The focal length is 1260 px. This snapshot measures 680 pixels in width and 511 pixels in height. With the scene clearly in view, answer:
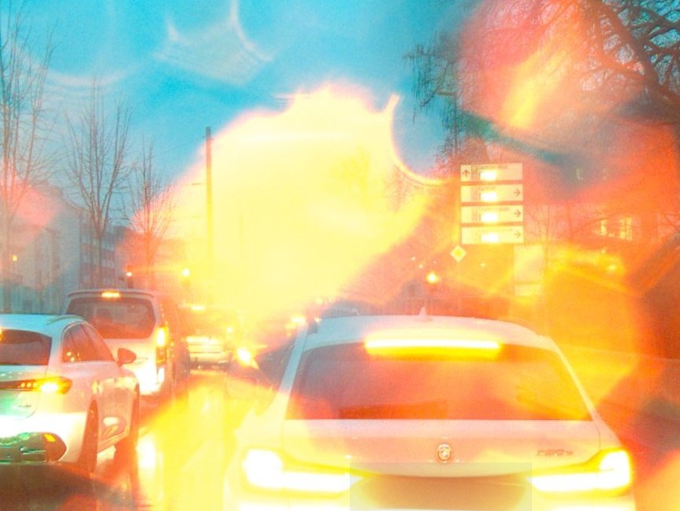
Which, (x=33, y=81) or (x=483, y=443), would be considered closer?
(x=483, y=443)

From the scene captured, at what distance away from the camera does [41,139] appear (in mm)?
24770

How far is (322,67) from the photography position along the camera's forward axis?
35.9 meters

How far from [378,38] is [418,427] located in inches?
1240

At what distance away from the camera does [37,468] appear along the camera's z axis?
34.1 ft

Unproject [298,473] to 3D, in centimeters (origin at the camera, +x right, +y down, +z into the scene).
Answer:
(-16, 82, 494)

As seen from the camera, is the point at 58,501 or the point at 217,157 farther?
the point at 217,157

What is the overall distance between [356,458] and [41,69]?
20.9 m

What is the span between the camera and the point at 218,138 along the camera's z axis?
6098 cm

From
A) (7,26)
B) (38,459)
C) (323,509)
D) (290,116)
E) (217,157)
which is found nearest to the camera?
(323,509)

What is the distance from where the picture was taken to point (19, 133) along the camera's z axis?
77.8ft

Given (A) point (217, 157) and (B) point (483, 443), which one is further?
(A) point (217, 157)

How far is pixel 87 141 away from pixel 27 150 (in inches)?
377

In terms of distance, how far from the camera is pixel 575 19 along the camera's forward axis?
57.3 ft

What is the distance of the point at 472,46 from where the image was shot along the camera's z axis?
96.8ft

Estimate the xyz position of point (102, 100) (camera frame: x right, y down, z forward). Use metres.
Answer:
(-6.41, -3.98, 34.45)

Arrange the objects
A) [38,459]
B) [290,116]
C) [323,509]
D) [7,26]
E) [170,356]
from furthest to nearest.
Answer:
1. [290,116]
2. [7,26]
3. [170,356]
4. [38,459]
5. [323,509]

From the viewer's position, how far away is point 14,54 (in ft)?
80.4

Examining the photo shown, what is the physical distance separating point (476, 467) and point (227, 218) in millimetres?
56794

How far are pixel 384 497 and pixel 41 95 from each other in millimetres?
21278

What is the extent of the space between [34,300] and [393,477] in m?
6.26

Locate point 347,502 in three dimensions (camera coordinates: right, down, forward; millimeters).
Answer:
(26, 922, 4918)

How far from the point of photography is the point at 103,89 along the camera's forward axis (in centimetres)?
3441
